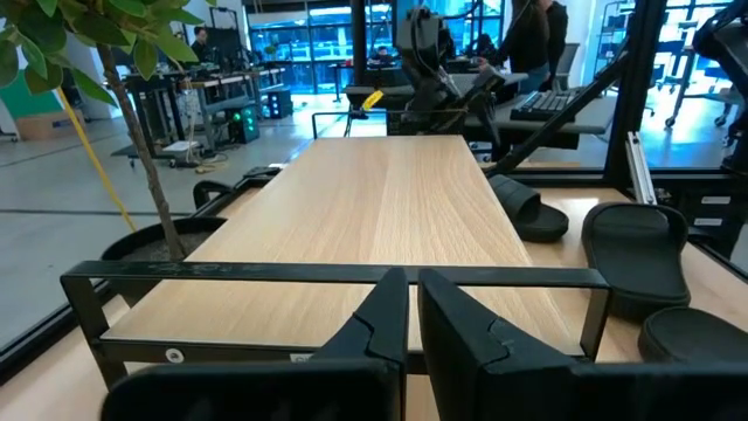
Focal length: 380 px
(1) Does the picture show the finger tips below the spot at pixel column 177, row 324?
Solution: No.
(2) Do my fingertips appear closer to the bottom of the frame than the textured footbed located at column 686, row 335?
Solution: No.
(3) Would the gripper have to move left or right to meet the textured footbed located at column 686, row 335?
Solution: Right.
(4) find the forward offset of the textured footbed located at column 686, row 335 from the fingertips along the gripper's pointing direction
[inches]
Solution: ~6.4 in.
